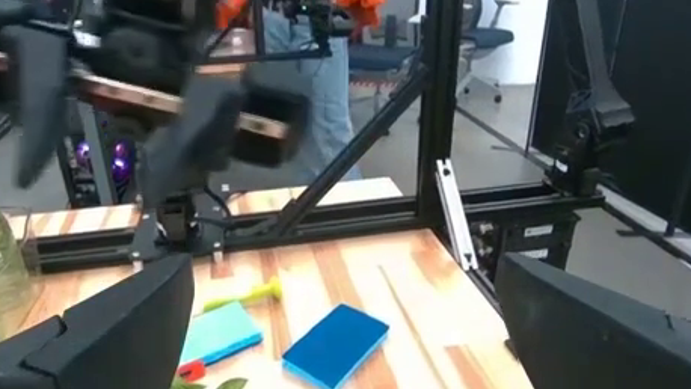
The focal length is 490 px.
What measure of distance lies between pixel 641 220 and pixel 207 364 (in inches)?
95.51

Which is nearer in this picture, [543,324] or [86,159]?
[543,324]

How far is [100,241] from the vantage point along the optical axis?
2.163 feet

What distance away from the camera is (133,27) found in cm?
26.5

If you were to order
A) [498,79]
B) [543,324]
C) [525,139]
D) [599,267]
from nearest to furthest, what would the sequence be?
[543,324] < [599,267] < [525,139] < [498,79]

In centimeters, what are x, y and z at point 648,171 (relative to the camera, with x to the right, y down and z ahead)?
(140.1, -10.9, 238.6)

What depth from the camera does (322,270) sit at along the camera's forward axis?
62.5 centimetres

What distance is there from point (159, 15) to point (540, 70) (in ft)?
9.89

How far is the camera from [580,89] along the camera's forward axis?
2.320 feet

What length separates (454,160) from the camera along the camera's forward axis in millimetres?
3112

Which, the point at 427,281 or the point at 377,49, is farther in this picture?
the point at 377,49

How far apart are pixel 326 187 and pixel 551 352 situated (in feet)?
1.90

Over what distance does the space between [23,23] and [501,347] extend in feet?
1.60

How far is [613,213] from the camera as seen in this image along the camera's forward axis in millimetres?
2462

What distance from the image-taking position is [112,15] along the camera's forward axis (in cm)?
26.1

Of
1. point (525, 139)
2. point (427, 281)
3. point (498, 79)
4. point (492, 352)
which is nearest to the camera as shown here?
point (492, 352)

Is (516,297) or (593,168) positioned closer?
(516,297)

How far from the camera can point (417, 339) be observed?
0.52 meters

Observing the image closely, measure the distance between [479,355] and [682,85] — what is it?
218.5 cm

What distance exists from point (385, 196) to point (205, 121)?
1.707 feet

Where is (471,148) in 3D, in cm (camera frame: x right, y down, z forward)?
(81.9, -30.3, 329.4)

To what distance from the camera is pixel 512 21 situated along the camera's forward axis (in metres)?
3.57

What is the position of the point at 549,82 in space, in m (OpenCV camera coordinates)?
(1.160, -0.643, 2.890)
